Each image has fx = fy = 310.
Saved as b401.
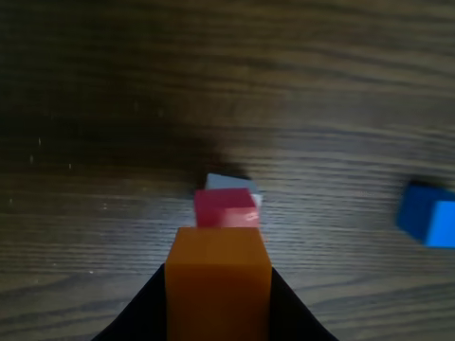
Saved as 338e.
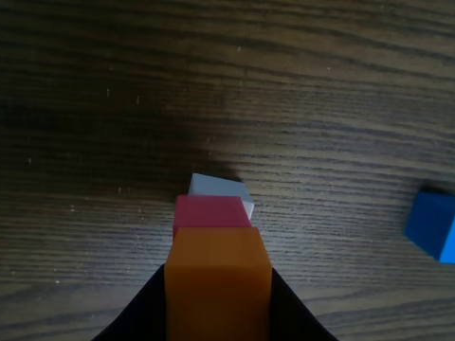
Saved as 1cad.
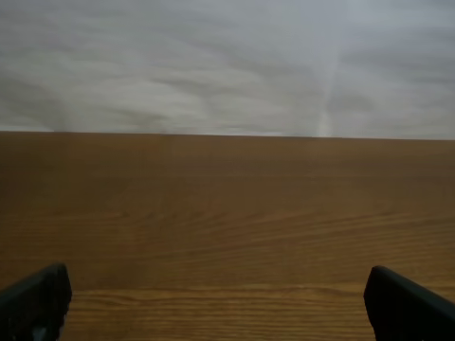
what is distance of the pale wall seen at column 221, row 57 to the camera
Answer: 57.6 cm
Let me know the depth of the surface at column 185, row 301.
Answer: 29.3 cm
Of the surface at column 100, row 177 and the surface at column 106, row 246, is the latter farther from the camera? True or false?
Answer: false
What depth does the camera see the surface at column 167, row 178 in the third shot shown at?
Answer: 48.8 cm
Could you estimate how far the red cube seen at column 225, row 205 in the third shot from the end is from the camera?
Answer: 12.5 cm
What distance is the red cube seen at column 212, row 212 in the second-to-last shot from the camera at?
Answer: 11.1 cm
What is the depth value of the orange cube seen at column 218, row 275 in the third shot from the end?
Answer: 7.8 cm
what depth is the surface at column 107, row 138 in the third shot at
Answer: 60.6 cm
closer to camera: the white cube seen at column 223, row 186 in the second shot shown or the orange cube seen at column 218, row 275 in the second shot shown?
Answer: the orange cube
